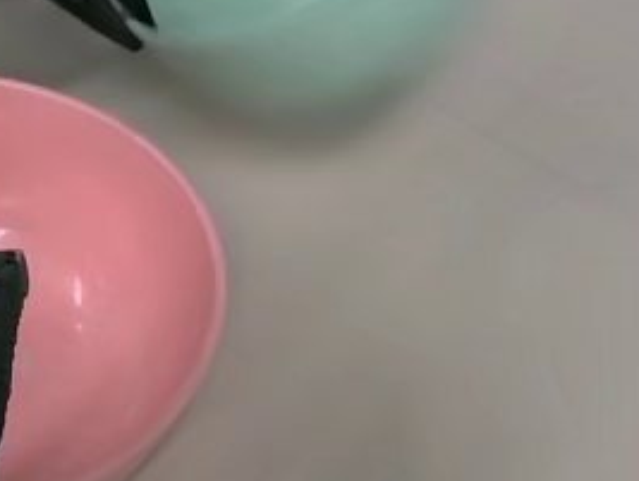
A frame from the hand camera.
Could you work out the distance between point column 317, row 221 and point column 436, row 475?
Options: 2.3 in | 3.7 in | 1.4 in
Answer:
3.7 in
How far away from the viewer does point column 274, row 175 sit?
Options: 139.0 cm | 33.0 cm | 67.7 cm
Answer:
33.0 cm
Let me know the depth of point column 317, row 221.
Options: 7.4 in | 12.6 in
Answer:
12.6 in
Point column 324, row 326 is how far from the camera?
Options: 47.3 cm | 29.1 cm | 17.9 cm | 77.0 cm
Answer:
29.1 cm
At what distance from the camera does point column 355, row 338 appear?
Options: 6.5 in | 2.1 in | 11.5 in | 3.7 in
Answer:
11.5 in
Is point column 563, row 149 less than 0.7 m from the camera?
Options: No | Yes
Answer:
Yes
